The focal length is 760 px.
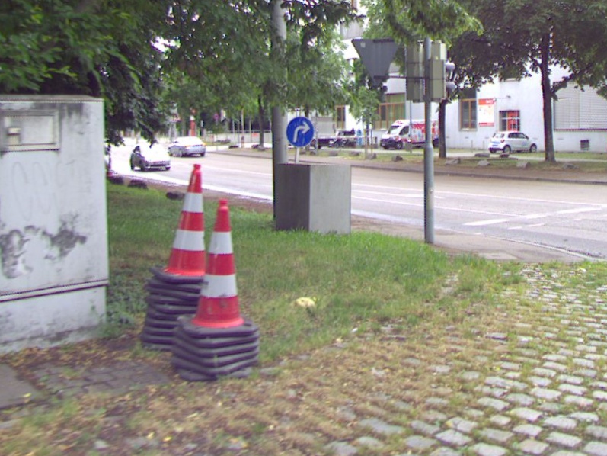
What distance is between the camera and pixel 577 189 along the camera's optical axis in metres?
23.2

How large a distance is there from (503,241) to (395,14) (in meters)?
4.43

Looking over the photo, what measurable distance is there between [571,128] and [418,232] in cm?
4433

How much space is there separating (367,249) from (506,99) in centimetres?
5099

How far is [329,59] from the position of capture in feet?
28.5

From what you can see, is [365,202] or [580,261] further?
[365,202]

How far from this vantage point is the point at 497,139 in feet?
173

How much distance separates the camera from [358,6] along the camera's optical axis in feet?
27.4

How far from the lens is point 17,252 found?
490 centimetres

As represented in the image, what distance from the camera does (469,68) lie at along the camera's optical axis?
1484 inches

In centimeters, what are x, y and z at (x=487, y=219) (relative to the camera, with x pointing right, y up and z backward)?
(403, 17, -1630)

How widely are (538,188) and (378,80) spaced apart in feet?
44.0

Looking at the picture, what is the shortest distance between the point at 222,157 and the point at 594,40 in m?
26.3

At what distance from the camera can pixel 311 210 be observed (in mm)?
13203

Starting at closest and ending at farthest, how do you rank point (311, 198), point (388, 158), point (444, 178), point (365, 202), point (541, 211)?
point (311, 198)
point (541, 211)
point (365, 202)
point (444, 178)
point (388, 158)

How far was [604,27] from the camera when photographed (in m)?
30.6

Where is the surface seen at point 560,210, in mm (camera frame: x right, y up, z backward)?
(6074, 410, -17565)

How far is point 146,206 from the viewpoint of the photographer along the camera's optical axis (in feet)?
53.9

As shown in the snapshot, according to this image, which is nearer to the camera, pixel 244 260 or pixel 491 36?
pixel 244 260

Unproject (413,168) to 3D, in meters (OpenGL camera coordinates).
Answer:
(5.43, 2.83, -36.73)

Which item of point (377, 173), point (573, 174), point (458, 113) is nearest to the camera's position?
point (573, 174)

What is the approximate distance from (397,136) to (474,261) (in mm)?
54536

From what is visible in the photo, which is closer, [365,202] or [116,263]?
[116,263]
